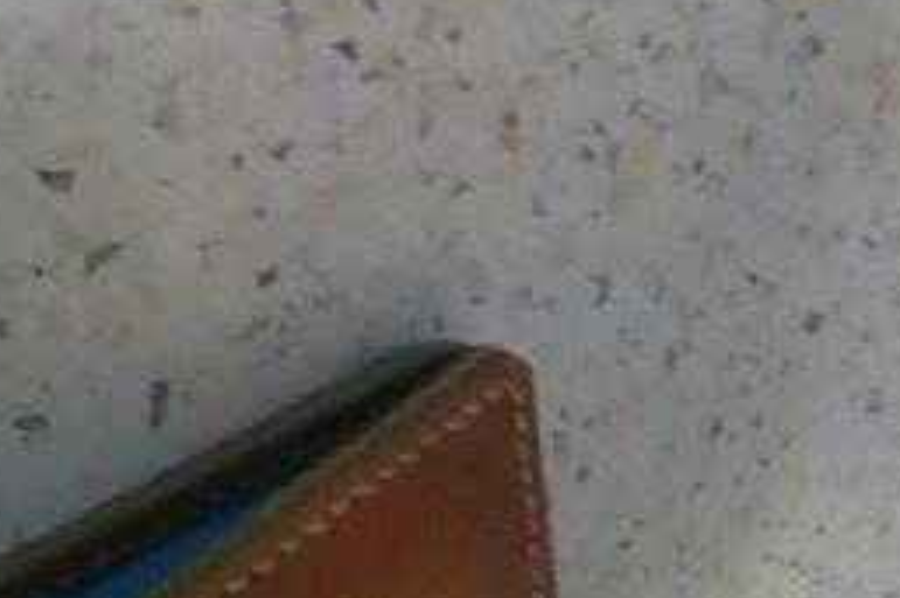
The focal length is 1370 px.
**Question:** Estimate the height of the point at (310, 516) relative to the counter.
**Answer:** Around 1.5 centimetres.

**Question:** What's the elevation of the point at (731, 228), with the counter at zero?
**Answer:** Around 0.0 centimetres.

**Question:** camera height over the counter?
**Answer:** Around 9.5 centimetres.

